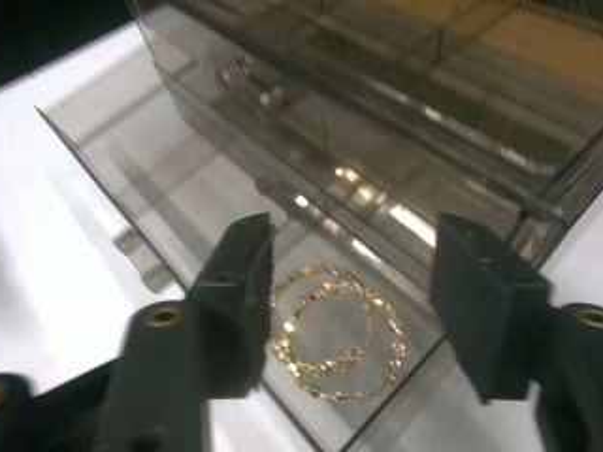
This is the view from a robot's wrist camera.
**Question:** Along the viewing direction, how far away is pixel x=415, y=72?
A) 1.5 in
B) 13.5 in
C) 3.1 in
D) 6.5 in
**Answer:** D)

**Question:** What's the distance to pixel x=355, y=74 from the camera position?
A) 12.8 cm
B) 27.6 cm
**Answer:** A)

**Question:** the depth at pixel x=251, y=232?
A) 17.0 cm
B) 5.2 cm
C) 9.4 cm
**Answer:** C)

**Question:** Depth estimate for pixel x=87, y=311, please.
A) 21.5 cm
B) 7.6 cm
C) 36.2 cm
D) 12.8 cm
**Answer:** A)

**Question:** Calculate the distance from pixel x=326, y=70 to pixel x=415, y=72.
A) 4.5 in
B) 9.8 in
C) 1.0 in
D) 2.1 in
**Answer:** D)

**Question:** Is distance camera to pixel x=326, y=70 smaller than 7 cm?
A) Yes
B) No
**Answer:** B)

